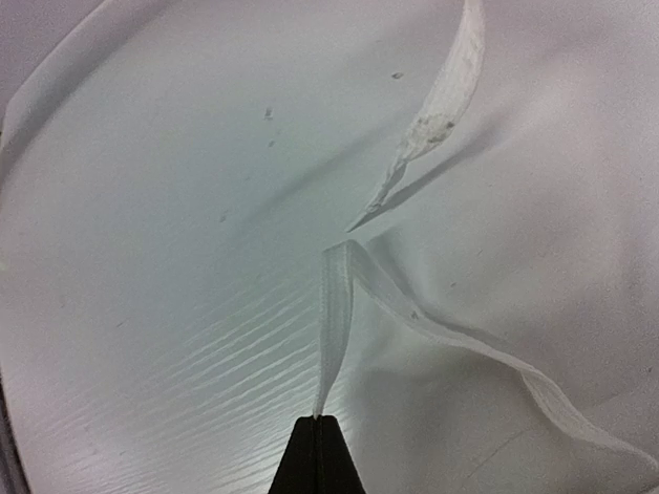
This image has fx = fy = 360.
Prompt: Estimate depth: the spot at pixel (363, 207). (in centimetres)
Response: 13.7 centimetres.

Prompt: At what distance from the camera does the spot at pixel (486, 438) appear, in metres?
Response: 0.103 metres.

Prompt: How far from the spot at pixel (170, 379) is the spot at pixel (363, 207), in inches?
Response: 4.4 inches.

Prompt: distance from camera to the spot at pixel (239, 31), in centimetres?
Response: 18.8 centimetres.

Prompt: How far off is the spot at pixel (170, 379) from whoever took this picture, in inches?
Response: 5.6 inches.

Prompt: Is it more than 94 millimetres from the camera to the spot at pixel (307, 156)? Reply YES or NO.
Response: YES.

